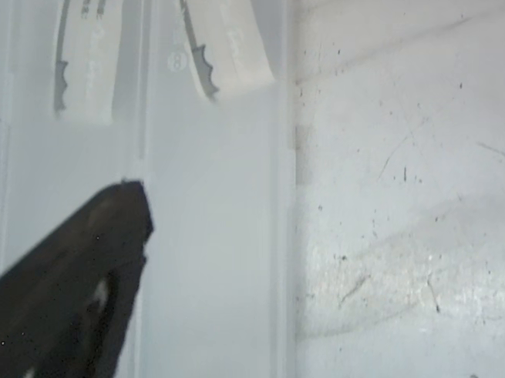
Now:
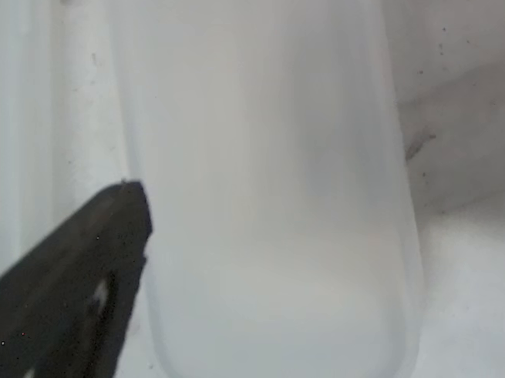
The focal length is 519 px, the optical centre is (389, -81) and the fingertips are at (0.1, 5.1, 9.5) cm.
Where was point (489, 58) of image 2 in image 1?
[399, 228]
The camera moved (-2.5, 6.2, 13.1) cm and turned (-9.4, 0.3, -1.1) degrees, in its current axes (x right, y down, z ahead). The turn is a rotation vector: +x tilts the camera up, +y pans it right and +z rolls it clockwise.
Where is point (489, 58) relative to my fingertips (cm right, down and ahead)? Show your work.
Same point in image 1: (399, 228)
Lens distortion: small
Corrected for the turn = (399, 228) rotated by (9.4, -0.3, 1.1) degrees = (391, 122)
Disparity in x = 391 - 489 = -98 px
Pixels from centre = 391 - 389 = 2 px
Depth = (focal length * move right - pixels from centre * move ahead) / disparity = (519 * (-2.5) - 2 * 13.1) / (-98) = (-1297.5 - 26.2) / (-98) = -1323.7 / (-98) = 13.5 cm
Right of the camera ≈ 2.6 cm
Down from the camera ≈ 3.4 cm
From the fingertips = (right, down, depth) - fingertips = (2.6, 3.4, 13.5) - (0.1, 5.1, 9.5) = (2.5, -1.7, 4.0) cm
If I closed now, would that point be between the fingertips? no
